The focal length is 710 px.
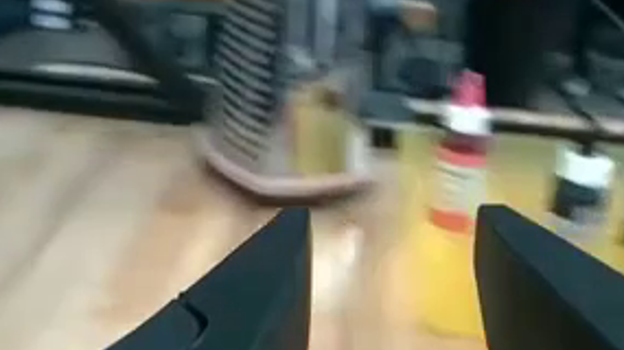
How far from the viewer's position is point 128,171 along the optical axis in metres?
0.591

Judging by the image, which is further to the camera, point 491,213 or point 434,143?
point 434,143

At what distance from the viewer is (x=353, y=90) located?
55.5 centimetres

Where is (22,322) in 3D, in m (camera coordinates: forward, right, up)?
(0.386, -0.151, -0.077)

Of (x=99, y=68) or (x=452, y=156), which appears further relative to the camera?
(x=99, y=68)

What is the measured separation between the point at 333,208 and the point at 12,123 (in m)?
0.326

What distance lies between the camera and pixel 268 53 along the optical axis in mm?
522

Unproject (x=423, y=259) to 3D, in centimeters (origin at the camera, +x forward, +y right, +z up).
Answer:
(49.1, 7.7, -5.7)

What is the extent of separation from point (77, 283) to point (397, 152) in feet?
1.167

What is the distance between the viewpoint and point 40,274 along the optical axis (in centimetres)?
43.2

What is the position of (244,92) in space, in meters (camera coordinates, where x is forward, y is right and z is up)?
(0.549, -0.052, 0.064)

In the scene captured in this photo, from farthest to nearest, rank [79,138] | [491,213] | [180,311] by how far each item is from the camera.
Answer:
[79,138] > [491,213] > [180,311]

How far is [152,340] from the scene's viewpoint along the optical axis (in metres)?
0.068

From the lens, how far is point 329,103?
544 mm

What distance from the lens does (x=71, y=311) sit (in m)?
0.399

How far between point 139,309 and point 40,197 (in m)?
0.171

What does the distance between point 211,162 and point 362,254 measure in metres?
0.164

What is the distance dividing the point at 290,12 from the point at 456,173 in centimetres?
16.6

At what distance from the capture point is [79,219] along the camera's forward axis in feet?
1.649

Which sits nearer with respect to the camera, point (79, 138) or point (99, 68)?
point (79, 138)

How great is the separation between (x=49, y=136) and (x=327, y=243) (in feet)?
0.980

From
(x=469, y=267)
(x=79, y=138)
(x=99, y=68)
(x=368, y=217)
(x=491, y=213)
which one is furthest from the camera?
(x=99, y=68)

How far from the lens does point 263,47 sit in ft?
1.717
